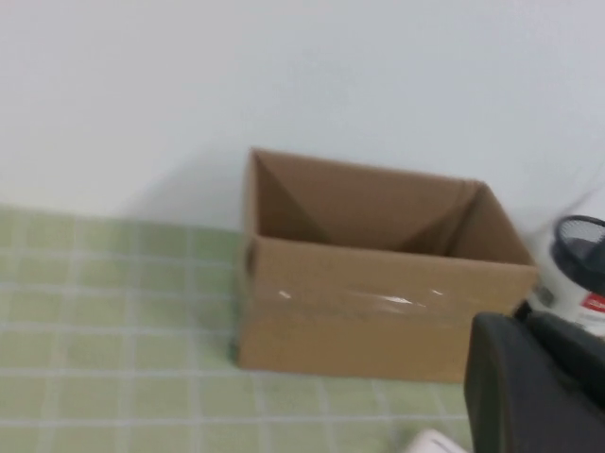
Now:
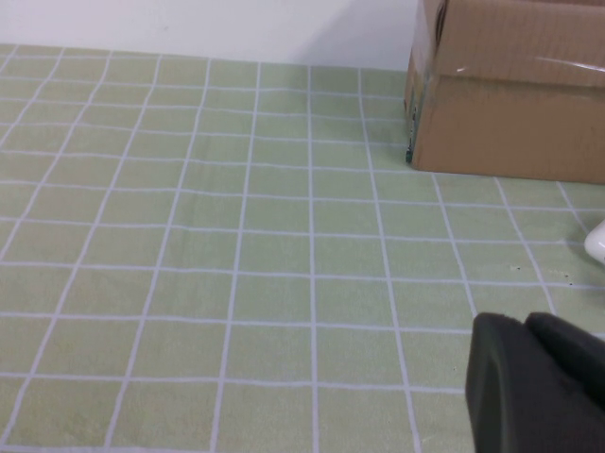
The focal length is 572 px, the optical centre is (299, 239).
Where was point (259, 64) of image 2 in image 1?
[76, 218]
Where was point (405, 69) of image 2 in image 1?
[239, 227]
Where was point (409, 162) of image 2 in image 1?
[235, 360]
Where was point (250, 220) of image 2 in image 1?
out of view
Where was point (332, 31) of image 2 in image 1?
[161, 192]
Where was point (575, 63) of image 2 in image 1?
[386, 297]
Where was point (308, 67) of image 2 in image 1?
[136, 222]
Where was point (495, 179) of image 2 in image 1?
[318, 379]
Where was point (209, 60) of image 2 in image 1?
[21, 211]
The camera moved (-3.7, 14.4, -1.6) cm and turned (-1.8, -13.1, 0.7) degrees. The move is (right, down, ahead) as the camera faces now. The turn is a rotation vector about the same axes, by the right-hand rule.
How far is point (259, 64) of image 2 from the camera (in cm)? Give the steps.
Match in image 1: (76, 218)
Lens distortion: small
Corrected for the turn = (76, 218) rotated by (1.8, 13.1, -0.7) degrees = (216, 203)
Disparity in y = 203 − 64 = 139 px
Pixels from centre = 203 − 239 = -36 px
Depth = (focal length × move down − pixels from centre × move ahead) / disparity = (572 × 14.4 − (-36) × (-1.6)) / 139 = (8236.8 − 57.6) / 139 = 8179.2 / 139 = 58.8 cm
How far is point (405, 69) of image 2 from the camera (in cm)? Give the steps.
Match in image 1: (239, 227)
Lens distortion: small
Corrected for the turn = (239, 227) rotated by (1.8, 13.1, -0.7) degrees = (370, 209)
Disparity in y = 209 − 69 = 140 px
Pixels from centre = 209 − 239 = -30 px
Depth = (focal length × move down − pixels from centre × move ahead) / disparity = (572 × 14.4 − (-30) × (-1.6)) / 140 = (8236.8 − 48) / 140 = 8188.8 / 140 = 58.5 cm
